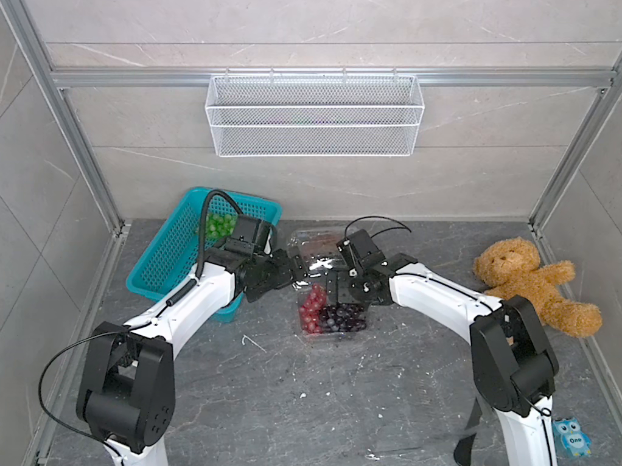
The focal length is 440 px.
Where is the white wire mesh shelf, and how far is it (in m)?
(249, 121), 0.955 m
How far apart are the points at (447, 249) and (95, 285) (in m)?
0.926
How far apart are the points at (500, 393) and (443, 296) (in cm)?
14.7
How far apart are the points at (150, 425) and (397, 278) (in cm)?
41.0
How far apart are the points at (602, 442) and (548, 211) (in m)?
0.607
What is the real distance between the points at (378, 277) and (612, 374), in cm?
67.1
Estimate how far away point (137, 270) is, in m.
1.005
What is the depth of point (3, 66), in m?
0.829
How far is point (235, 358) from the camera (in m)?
0.972
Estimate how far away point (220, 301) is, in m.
0.640
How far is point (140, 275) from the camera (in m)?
1.006
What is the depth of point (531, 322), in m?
0.573
